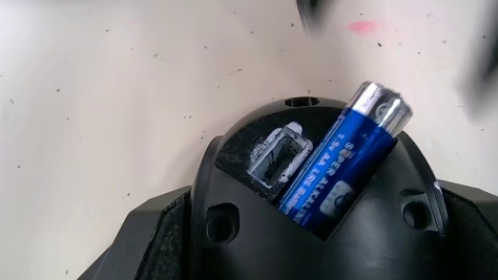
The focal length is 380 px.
Which way should someone move the battery so it appears centred left-to-right in the photo, with the camera unchanged?
left
Is the battery less than 2.6 centimetres wide from edge to edge?
Yes
